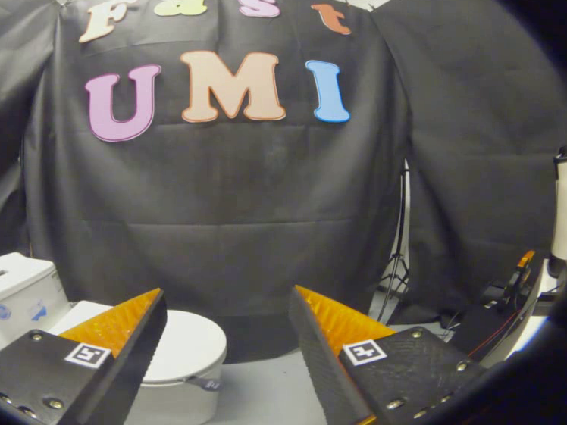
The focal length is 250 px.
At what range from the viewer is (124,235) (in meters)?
0.72

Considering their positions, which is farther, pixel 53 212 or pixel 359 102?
pixel 359 102

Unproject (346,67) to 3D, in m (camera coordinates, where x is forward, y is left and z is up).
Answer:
(0.896, -0.320, 0.714)

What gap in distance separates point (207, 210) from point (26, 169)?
29.45 inches

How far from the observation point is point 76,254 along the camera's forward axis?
674 mm

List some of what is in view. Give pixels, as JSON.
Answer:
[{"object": "toilet", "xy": [164, 385]}, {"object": "pale grey floor", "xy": [263, 401]}, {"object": "tank", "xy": [1, 295]}]

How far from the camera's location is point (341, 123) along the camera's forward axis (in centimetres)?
89.5

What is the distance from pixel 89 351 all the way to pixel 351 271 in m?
1.00

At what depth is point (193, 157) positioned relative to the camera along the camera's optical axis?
75.6 centimetres

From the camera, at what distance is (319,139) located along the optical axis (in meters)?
0.87

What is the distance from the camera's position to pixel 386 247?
1057mm

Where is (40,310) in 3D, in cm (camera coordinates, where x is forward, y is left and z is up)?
(33.7, 56.5, -30.2)

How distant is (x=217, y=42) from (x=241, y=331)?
1.29 meters

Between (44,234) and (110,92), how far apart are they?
2.215 ft

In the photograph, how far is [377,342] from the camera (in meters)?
0.08

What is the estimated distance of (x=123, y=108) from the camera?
0.66m

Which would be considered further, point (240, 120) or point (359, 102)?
point (359, 102)

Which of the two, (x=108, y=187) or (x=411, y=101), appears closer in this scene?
(x=108, y=187)
